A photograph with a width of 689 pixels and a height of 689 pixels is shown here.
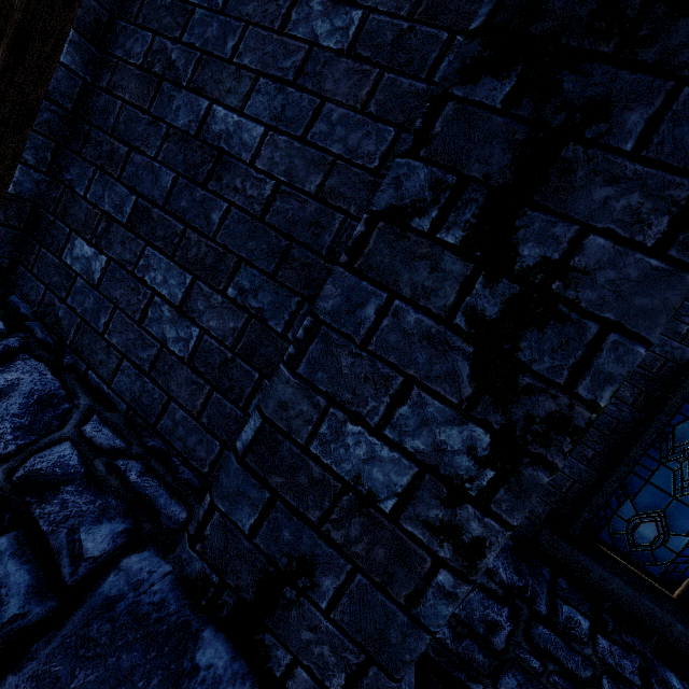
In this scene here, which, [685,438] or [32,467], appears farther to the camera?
[685,438]

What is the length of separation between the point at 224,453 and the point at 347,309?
0.94 metres

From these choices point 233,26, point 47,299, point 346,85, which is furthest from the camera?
point 47,299

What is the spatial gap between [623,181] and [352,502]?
1.10m

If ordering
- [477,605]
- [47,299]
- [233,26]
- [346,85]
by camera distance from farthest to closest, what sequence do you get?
[477,605], [47,299], [233,26], [346,85]

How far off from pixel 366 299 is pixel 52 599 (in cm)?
146

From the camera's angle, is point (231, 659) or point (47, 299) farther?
point (47, 299)

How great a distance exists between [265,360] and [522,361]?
3.28 feet

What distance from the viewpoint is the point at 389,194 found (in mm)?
1029

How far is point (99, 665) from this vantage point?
1075 mm

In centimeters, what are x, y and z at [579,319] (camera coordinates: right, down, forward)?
(58, -6, 85)

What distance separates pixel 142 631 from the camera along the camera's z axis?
3.72ft

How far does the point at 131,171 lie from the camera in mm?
1806

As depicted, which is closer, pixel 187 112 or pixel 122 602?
pixel 122 602

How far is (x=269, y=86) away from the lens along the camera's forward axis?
1532mm

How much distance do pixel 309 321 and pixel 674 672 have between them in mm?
5003

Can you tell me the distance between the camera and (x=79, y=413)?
1670mm

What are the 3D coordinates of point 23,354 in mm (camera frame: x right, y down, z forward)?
(-1696, 54, 1818)

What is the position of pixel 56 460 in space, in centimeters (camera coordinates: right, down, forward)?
(-123, 49, 147)

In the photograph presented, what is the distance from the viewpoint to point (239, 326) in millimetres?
1539

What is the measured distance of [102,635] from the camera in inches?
43.7

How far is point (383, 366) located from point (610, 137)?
0.80 meters

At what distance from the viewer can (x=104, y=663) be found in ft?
3.54
